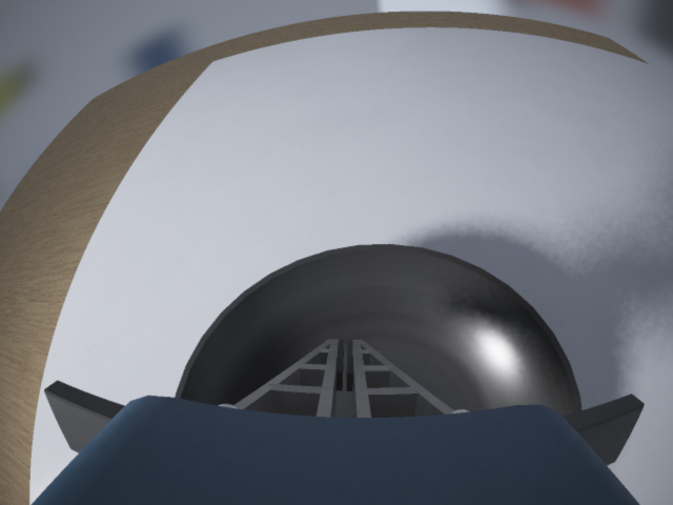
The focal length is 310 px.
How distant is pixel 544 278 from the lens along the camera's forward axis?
14.6 centimetres

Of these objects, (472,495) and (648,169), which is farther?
(648,169)

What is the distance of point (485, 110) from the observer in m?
0.249

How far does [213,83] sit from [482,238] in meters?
0.437

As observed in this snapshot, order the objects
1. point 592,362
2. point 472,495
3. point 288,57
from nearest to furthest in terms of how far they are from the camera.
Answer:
point 472,495 → point 592,362 → point 288,57

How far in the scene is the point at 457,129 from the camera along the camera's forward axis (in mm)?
234

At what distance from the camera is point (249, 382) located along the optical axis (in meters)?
0.127

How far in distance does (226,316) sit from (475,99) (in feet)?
0.970

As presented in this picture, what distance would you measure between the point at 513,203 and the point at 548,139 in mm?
104

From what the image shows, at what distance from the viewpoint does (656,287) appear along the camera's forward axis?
0.401 feet

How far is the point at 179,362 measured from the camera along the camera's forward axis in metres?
0.151

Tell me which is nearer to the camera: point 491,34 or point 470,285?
point 470,285

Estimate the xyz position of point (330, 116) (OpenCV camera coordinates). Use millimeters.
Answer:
(-6, -128, 271)

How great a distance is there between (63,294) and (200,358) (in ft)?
5.663

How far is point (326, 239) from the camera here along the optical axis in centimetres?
18.5

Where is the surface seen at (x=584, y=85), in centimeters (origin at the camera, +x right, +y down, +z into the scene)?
(33.4, -22.8, 27.8)

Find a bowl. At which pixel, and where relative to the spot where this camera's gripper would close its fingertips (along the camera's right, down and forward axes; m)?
(400, 318), offset (0.026, -0.002, 0.038)

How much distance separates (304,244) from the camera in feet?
0.609
